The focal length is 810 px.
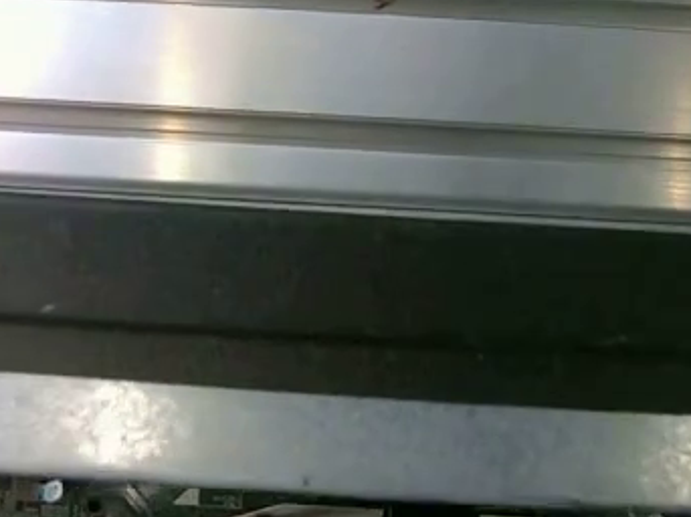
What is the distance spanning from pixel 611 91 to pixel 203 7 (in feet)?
0.399

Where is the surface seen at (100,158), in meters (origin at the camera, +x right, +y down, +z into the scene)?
(-0.070, -0.029, 0.231)

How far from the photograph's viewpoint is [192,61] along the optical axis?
0.231m

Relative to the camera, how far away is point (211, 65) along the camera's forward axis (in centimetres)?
23.1

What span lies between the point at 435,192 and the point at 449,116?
0.023 m

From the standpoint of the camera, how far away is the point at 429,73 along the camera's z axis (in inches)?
9.01

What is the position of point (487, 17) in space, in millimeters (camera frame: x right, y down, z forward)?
(42, -71, 229)

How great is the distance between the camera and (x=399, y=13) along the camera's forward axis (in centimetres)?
23.2

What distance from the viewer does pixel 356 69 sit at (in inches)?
9.05

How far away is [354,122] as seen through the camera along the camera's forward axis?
9.10 inches

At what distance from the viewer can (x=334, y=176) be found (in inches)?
9.01

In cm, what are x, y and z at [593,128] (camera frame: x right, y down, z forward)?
(7.1, -3.7, 22.5)

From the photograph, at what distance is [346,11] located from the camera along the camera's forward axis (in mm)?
233

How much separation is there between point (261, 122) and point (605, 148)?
0.327ft

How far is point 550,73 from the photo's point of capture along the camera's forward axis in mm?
227

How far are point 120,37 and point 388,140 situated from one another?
84 millimetres

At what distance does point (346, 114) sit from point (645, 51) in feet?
0.292
